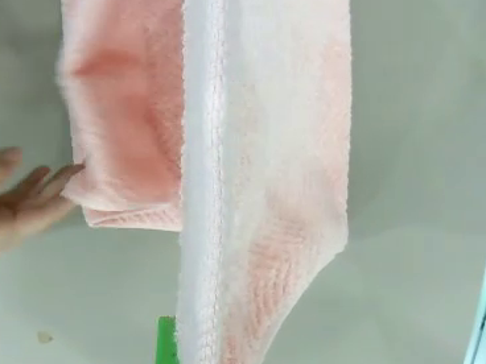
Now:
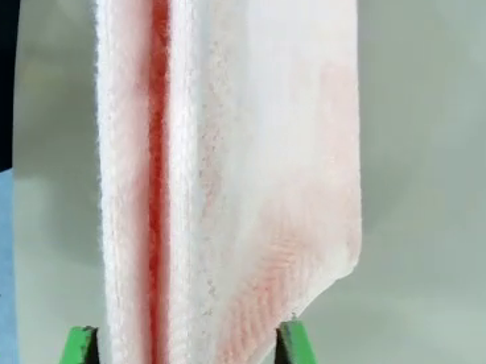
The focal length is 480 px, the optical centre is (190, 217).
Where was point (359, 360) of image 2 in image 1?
[326, 348]
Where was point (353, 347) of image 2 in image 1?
[319, 335]
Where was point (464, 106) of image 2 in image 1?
[430, 82]
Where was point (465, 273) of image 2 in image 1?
[435, 256]
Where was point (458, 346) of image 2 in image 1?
[430, 332]
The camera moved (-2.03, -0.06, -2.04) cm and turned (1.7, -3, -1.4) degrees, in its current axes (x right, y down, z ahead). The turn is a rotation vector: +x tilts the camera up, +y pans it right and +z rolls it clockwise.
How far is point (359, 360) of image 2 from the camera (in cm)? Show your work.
Match in image 1: (326, 348)
Lens distortion: too large to triangulate
Depth by eye: about 50.1 cm
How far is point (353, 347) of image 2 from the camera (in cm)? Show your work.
Match in image 1: (319, 335)
Lens distortion: too large to triangulate
Depth by eye: about 50.0 cm
